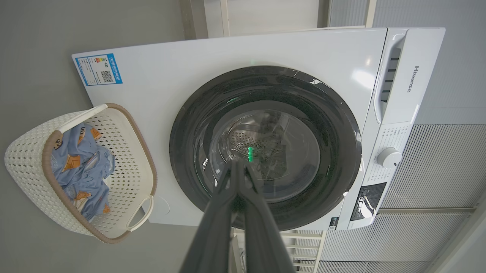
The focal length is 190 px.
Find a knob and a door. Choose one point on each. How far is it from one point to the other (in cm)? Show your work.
Knob: pixel (388, 156), depth ≈ 44.4 cm
Door: pixel (266, 83), depth ≈ 37.2 cm
Offset in the image plane ≈ 34.5 cm
Depth offset = 44.4 − 37.2 = 7.2 cm
Straight-line distance = √(offset in the image plane² + depth offset²) = √(34.5² + 7.2²) = 35.2 cm
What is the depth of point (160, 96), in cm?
42.9
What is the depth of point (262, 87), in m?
0.380
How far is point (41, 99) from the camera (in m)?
0.365
